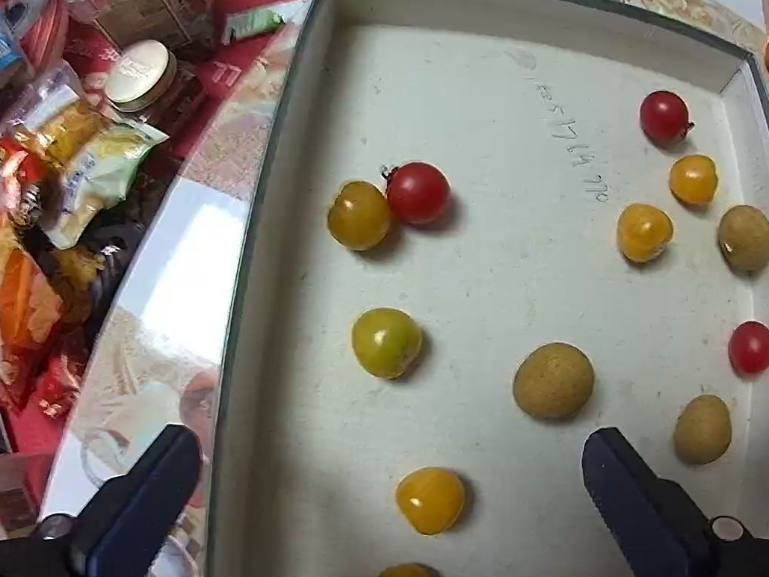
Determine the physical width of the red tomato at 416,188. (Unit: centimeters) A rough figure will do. Roughly 2 centimeters.
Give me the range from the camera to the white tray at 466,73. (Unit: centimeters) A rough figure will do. Roughly 18 centimeters.
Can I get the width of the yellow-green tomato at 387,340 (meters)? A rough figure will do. Roughly 0.02 meters.
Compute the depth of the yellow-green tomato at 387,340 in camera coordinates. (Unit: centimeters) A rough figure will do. Roughly 14 centimeters.
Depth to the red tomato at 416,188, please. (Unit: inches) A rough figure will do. Roughly 6 inches.
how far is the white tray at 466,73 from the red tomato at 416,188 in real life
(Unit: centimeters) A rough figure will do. Roughly 7 centimeters.
